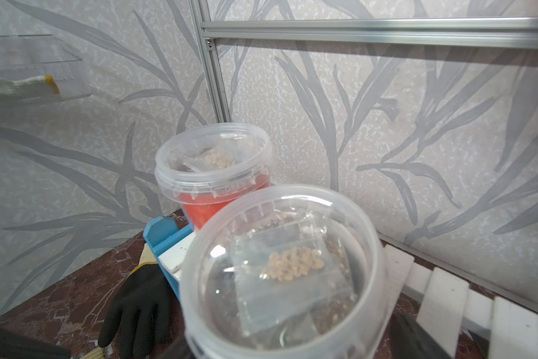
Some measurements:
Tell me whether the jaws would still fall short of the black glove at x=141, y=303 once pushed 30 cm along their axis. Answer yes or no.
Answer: No
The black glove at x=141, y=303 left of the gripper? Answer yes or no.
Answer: Yes
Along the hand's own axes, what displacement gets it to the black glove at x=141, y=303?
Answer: Left: 28.6 cm, then down: 26.1 cm, then forward: 21.7 cm
